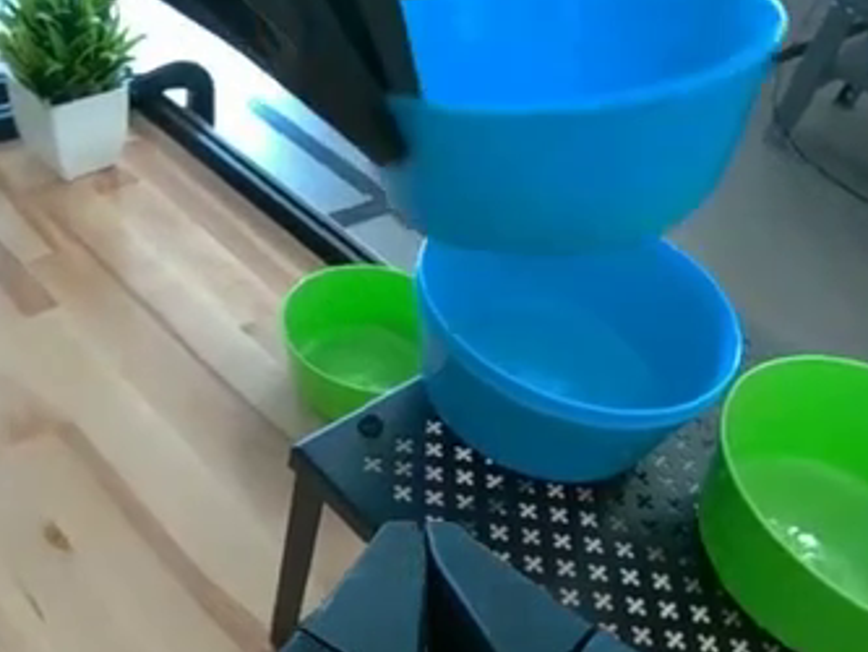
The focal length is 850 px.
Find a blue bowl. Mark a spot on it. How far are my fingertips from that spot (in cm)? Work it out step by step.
Where the fingertips would meet: pixel (445, 567), depth: about 10.9 cm
Blue bowl: pixel (593, 66), depth: about 27.1 cm
Forward = object depth - fingertip depth = 27.1 - 10.9 = 16.2 cm
Right of the fingertips: about 6.3 cm
Down from the fingertips: about -13.3 cm
Distance = sqrt(forward^2 + right^2 + down^2) = sqrt(16.2^2 + 6.3^2 + (-13.3)^2) = 21.9 cm
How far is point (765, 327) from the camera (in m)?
2.11
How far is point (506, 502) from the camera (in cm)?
30.2
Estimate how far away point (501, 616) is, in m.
0.08
